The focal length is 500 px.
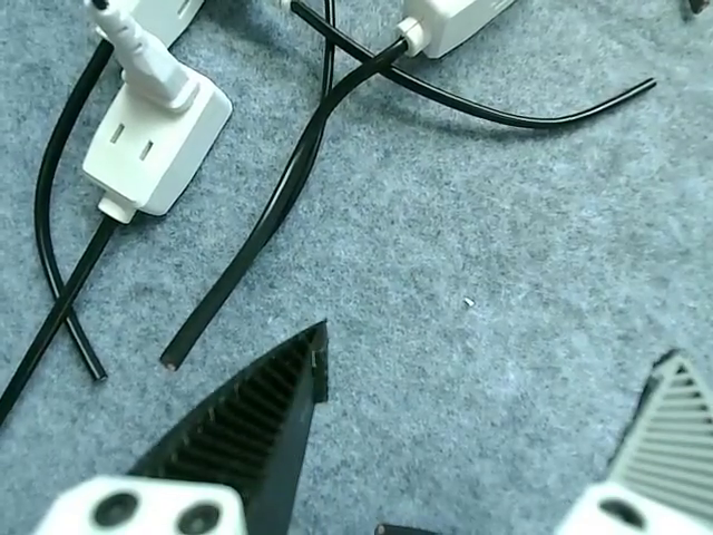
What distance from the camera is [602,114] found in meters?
0.16

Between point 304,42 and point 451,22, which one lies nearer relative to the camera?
point 451,22

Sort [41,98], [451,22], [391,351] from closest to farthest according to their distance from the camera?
[451,22], [391,351], [41,98]

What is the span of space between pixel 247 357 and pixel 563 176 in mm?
122

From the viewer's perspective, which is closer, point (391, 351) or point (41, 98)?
point (391, 351)

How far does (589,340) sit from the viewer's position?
159 mm

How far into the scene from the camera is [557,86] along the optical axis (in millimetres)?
167

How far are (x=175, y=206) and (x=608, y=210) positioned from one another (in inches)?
5.79

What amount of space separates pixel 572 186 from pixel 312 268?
9.0cm

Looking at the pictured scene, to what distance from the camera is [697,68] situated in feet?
0.53

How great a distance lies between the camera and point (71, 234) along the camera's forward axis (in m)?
0.19

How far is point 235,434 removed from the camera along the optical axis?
9.2 cm

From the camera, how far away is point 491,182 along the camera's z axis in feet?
0.55

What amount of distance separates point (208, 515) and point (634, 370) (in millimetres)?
136

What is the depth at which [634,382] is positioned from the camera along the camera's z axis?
0.513 feet

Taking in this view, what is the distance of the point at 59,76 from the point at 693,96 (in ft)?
0.73

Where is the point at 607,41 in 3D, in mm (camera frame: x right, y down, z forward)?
(83, -74, 166)

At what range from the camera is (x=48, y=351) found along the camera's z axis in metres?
0.18

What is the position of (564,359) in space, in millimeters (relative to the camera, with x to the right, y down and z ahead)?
(66, 29, 159)

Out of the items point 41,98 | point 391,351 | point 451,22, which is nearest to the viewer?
point 451,22

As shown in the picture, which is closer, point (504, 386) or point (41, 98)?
point (504, 386)

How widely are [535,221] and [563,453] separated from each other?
0.07 meters

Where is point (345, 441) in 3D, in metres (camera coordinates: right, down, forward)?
(-0.003, 0.057, 0.166)
